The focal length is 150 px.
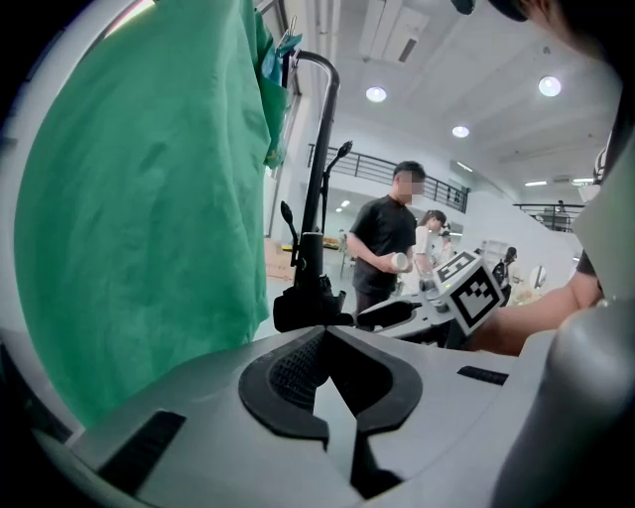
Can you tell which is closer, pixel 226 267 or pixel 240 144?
pixel 226 267

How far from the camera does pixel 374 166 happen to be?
4358 mm

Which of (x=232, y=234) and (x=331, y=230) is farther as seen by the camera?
(x=331, y=230)

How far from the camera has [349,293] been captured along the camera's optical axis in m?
2.808

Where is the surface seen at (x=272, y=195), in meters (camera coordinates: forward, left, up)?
(3.444, 1.178, 1.413)

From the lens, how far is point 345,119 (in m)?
3.949

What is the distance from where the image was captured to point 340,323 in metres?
0.230

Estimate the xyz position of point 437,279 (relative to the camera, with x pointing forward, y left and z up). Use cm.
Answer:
(16.4, -15.1, -3.3)

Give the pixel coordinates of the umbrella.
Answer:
(159, 218)

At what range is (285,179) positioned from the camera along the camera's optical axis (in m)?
3.421

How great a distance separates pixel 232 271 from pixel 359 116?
6.111m

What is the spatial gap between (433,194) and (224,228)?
636.2 centimetres

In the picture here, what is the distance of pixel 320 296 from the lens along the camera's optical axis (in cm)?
23.0

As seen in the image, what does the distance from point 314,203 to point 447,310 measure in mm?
249

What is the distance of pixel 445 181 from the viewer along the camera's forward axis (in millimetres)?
4286

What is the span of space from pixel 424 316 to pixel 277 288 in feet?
8.372

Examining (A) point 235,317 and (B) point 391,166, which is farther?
(B) point 391,166

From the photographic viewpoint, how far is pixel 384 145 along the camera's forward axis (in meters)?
4.131
